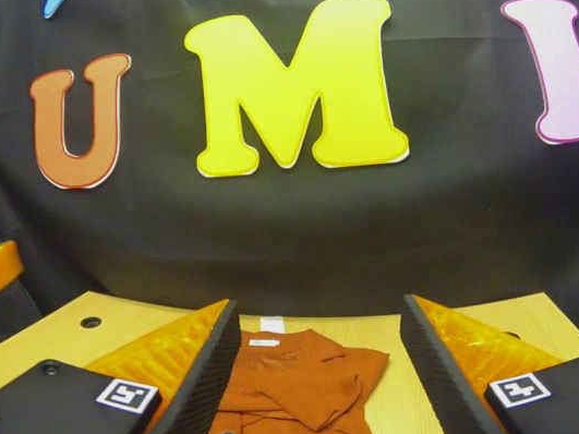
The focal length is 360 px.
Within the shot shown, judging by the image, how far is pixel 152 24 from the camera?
1.767 ft

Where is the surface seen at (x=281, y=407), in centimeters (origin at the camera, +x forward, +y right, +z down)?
(43.5, -1.7, 31.3)

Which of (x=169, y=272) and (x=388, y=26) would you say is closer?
(x=388, y=26)

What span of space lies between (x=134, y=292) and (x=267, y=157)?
522mm

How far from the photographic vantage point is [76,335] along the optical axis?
2.103ft

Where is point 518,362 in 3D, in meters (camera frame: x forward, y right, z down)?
(0.086, 0.070, 0.058)

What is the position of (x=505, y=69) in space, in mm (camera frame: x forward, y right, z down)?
(443, 353, -260)

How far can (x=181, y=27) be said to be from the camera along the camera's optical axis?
534mm

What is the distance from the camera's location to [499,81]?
450 millimetres

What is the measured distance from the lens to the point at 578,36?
0.386 m

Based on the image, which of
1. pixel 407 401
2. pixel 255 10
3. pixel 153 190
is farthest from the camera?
pixel 153 190

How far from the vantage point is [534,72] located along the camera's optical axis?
430 millimetres

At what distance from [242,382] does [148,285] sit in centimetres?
35.7

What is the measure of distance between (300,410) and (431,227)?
0.386m

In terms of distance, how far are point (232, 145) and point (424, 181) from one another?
0.320 m

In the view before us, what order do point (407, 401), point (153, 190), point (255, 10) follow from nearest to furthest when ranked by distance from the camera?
point (407, 401)
point (255, 10)
point (153, 190)

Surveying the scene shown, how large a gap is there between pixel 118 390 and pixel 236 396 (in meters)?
0.467

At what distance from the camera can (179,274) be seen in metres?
0.696

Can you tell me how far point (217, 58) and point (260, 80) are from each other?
0.093m

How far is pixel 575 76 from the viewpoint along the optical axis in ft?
1.346

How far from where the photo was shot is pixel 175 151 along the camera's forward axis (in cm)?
59.8

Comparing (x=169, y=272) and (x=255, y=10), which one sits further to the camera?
(x=169, y=272)

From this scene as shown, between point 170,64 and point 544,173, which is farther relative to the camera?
point 170,64
